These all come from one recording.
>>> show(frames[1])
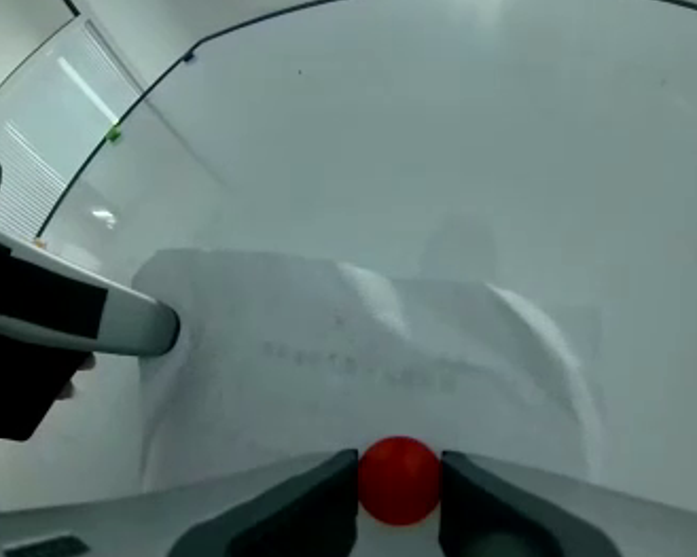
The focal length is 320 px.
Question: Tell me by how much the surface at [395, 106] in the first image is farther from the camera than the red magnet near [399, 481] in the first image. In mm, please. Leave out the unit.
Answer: 128

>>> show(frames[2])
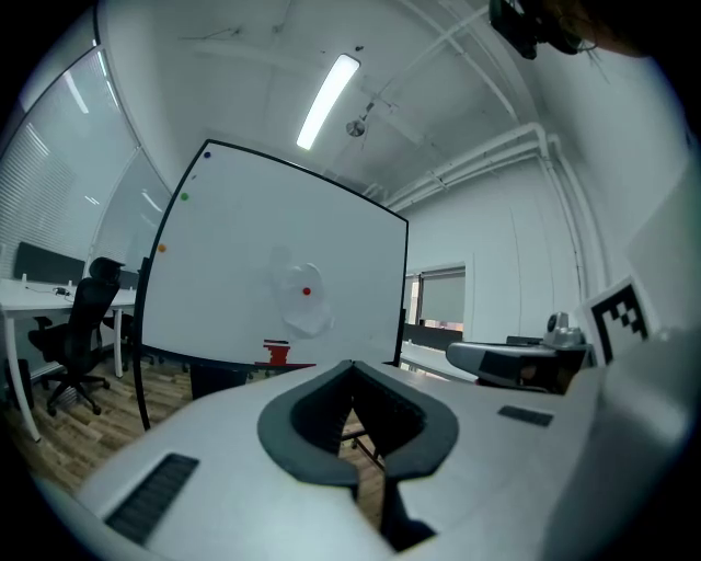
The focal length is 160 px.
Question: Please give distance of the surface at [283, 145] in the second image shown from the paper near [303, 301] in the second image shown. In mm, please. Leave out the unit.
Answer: 2990

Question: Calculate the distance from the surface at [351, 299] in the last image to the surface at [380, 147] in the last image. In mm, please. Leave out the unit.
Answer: 2658

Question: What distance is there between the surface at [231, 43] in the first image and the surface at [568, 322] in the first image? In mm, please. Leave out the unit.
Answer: 630

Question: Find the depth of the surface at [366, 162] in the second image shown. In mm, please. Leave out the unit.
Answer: 2487

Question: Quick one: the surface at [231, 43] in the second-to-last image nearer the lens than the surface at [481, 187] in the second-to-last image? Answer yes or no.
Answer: No

